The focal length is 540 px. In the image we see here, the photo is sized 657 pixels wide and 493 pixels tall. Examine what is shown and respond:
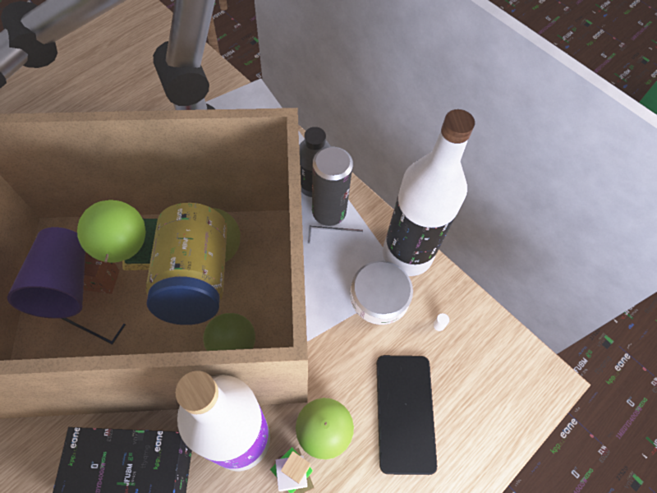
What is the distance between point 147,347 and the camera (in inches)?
28.31

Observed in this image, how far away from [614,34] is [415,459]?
207.9 centimetres

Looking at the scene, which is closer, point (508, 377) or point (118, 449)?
point (118, 449)

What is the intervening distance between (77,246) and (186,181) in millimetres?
161

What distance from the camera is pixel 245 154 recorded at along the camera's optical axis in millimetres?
686

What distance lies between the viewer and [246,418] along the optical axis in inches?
19.34

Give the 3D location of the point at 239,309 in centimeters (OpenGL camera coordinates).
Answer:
(-12.4, -8.7, -74.8)

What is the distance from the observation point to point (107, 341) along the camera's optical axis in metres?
0.718

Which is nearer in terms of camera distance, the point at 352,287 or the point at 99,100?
the point at 352,287

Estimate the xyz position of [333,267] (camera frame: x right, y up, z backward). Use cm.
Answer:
(0.8, -3.1, -78.4)

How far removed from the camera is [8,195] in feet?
2.346

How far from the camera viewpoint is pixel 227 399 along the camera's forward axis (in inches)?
18.39

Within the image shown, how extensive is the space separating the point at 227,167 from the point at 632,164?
23.04 inches

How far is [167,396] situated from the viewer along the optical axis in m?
0.613

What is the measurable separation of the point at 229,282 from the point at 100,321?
18.1 cm

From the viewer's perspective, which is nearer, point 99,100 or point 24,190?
point 24,190

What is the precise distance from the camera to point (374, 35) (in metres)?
1.045
